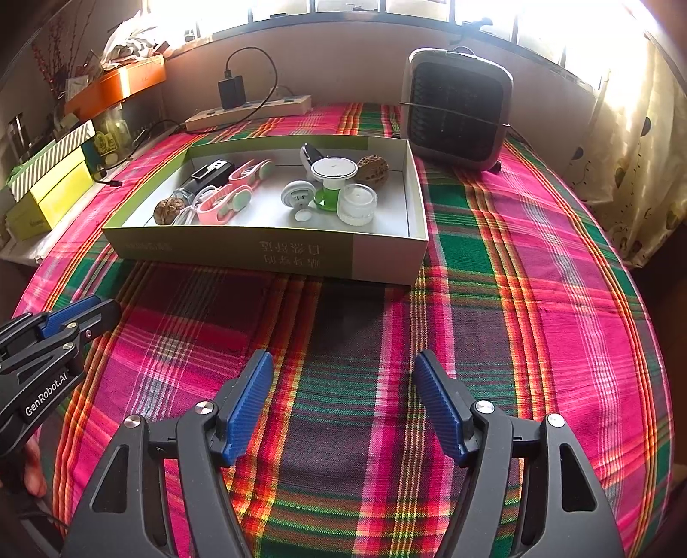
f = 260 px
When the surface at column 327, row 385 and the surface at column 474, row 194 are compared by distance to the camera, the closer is the surface at column 327, row 385.
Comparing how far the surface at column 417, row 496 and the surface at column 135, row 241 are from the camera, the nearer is the surface at column 417, row 496.
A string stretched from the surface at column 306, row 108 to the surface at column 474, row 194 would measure 0.35 metres.
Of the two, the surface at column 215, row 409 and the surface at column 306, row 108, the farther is the surface at column 306, row 108.
